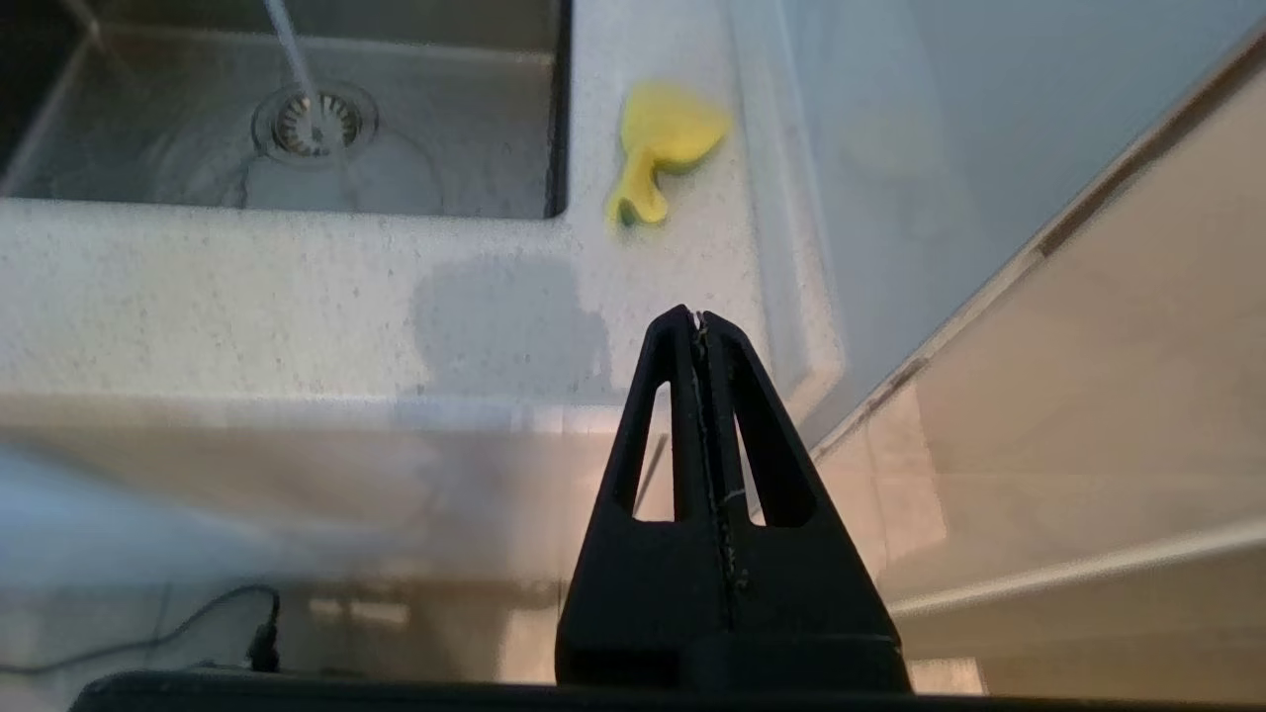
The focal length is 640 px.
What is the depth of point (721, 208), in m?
0.350
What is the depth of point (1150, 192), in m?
0.135
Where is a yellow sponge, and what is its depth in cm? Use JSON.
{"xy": [675, 127], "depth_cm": 32.6}
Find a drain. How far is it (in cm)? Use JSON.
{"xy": [292, 132], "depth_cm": 59.4}
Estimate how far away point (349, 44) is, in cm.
63.2
